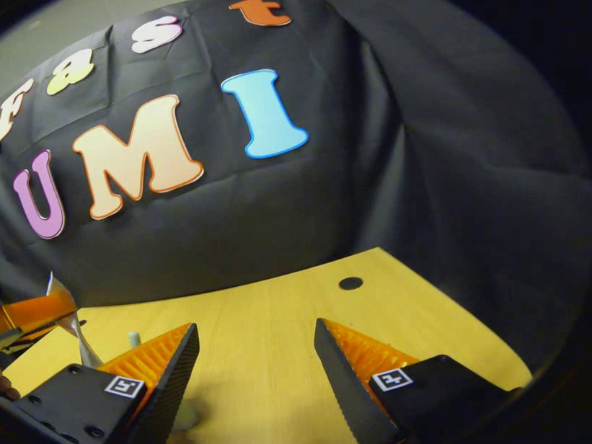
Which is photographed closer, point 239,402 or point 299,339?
point 239,402

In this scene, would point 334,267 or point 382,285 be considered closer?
point 382,285

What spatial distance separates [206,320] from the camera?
410mm

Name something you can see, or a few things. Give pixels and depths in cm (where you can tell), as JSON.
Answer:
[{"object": "desktop", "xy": [262, 365], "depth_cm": 26.1}, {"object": "pale cup", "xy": [187, 414]}, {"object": "tube", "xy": [77, 333]}]

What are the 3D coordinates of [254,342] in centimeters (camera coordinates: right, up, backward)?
(-5.9, -21.8, -32.1)

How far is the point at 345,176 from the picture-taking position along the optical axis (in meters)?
0.589

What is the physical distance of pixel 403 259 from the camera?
2.068 feet

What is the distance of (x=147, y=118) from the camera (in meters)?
0.479

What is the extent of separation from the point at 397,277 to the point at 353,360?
0.347 meters

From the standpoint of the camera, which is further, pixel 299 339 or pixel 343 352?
pixel 299 339

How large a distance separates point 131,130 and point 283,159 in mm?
434

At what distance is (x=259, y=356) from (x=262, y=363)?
18 millimetres

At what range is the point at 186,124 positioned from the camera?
511 millimetres

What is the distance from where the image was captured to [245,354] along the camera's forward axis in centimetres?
29.2

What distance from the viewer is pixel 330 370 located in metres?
0.102

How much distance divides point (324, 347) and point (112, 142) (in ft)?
2.339

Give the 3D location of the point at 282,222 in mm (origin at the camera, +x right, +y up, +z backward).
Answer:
(-34, -1, -577)

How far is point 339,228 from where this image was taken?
607mm
